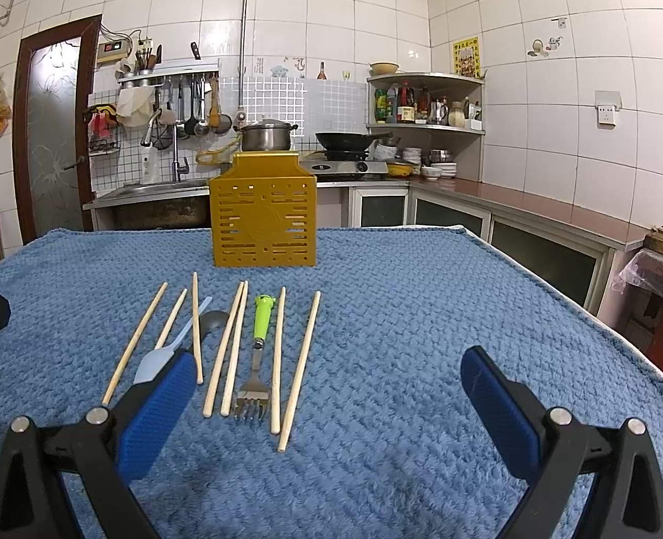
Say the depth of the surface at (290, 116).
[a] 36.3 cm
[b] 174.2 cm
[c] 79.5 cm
[b]

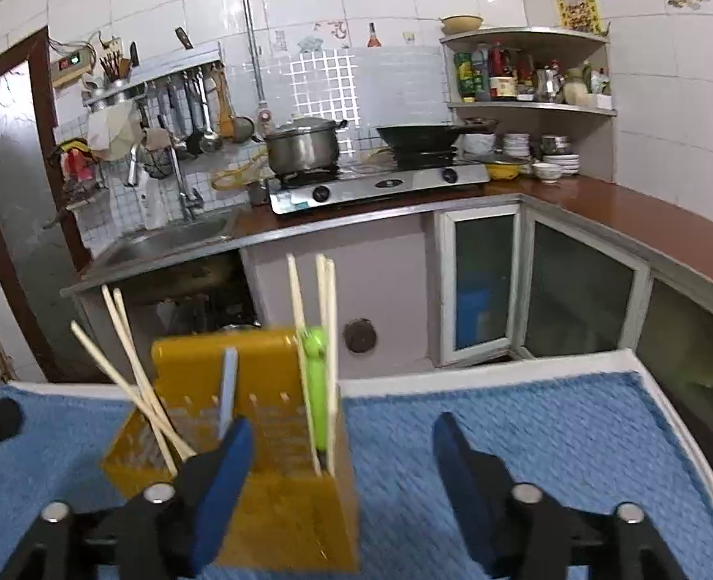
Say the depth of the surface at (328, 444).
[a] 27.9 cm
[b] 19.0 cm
[b]

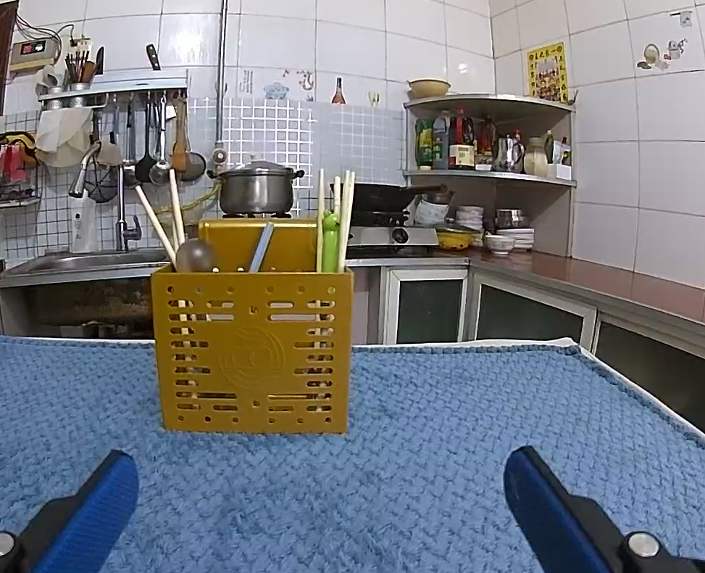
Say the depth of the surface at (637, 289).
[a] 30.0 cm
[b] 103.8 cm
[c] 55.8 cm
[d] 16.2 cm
[b]

